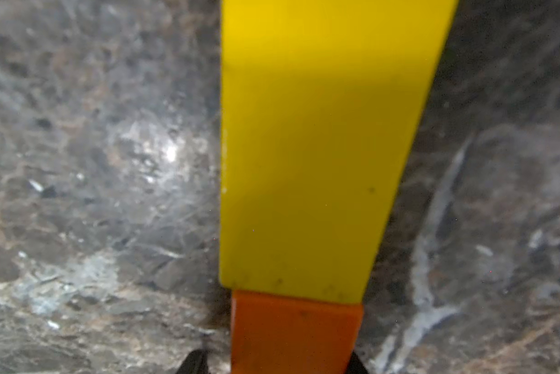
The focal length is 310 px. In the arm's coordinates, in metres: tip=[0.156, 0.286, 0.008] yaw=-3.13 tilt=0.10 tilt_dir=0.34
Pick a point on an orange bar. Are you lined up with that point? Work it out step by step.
Orange bar: at (293, 338)
Going straight down, the gripper lands at: (271, 359)
Error right in the image: about 0.006 m
Error up in the image: about 0.028 m
Image right, in the arm's axes = (cos(yaw), sin(yaw)) = (cos(-3.13), sin(-3.13)) = (-1.000, -0.012)
Image up, in the arm's axes = (-sin(yaw), cos(yaw)) = (0.012, -1.000)
Move = error right * image right + error up * image up = 0.006 * (-1.000, -0.012) + 0.028 * (0.012, -1.000) = (-0.006, -0.028) m
Goal = tip + move = (0.156, 0.286) + (-0.006, -0.028) = (0.150, 0.258) m
Distance to move = sqrt((-0.006)^2 + (-0.028)^2) = 0.029 m
Lined up (within 0.02 m)? 0.029 >= 0.02, so no
